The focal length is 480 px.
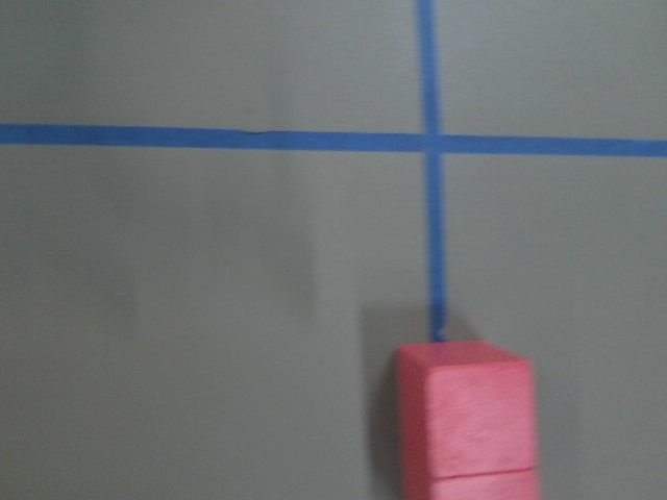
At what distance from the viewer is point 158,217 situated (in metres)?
0.249

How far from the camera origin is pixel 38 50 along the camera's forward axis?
24.1 centimetres

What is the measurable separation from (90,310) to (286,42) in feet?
0.565

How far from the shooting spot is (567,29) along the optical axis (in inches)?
10.70

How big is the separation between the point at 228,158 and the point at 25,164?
100 mm

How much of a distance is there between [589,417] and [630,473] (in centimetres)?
4.3

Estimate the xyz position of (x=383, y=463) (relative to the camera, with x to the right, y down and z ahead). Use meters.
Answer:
(0.027, 0.115, 0.264)

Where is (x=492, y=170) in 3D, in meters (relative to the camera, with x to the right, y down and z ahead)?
(0.088, -0.045, 0.268)

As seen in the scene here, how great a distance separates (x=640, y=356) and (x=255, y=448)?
0.225m

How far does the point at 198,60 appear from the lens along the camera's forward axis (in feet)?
0.819

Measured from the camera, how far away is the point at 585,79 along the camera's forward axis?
0.273 m

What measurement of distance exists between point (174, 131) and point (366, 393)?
171mm

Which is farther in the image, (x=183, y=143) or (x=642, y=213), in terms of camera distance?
(x=642, y=213)

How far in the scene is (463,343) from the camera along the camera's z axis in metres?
0.260

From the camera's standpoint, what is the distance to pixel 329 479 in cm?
26.1

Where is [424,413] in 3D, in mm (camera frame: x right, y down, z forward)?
(41, 72, 217)

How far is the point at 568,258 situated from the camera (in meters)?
0.274

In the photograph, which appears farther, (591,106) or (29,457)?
(591,106)

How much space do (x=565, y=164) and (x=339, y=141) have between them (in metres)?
0.129

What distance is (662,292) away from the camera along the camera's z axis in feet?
0.922

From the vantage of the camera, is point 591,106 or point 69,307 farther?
point 591,106
